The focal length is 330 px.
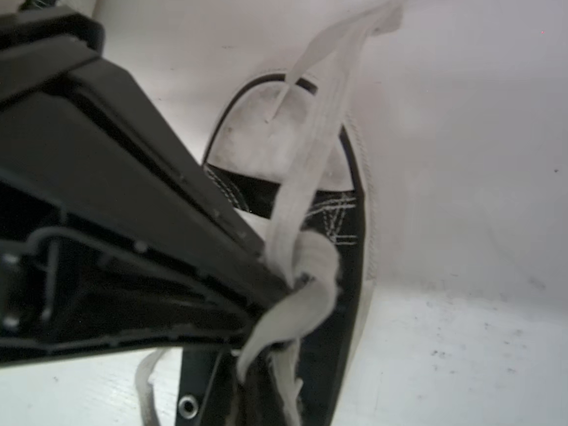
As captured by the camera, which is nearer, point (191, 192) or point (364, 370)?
point (191, 192)

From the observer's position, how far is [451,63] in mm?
177

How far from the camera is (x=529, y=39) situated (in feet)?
0.571

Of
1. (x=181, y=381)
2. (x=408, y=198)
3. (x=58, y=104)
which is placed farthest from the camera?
(x=408, y=198)

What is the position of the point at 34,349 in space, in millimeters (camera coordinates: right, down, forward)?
(-61, 31, 76)

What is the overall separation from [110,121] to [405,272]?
15.2 cm

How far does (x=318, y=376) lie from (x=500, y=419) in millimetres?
83

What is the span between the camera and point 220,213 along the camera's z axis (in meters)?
0.079

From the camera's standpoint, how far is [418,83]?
0.178 metres

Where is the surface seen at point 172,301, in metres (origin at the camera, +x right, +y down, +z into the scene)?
(-0.030, 0.022, 0.086)

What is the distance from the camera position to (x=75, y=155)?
0.058 m

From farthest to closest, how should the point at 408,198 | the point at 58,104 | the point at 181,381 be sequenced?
the point at 408,198 → the point at 181,381 → the point at 58,104

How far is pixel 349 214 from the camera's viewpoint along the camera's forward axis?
15.5 cm

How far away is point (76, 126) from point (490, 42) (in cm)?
19.4

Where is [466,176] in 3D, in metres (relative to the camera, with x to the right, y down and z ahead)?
(0.086, -0.017, 0.175)

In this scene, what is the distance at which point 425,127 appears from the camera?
0.580ft

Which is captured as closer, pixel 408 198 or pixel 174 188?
pixel 174 188

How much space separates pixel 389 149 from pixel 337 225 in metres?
0.052

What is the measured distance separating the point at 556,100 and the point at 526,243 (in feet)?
0.211

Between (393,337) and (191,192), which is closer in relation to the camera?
(191,192)

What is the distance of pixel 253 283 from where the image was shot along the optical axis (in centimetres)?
7.9

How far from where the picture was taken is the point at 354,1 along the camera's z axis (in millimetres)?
183

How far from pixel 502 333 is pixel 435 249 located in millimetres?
43
